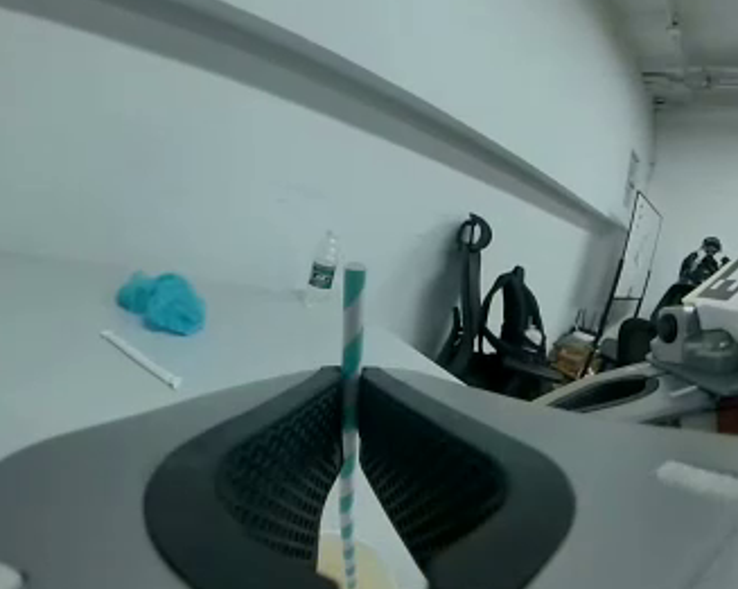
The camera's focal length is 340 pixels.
Input: How far is the spot at pixel column 506, row 159 from where the picture was taken? (in inches)
Output: 61.8 inches
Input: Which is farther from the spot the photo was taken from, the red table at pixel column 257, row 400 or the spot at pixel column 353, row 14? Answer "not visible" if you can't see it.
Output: not visible
Input: How far apart, point to point, are the spot at pixel column 420, row 50 and the teal-and-white striped straw at pixel column 348, row 396? (in inches)
Answer "not visible" if you can't see it.
Output: 48.4 inches
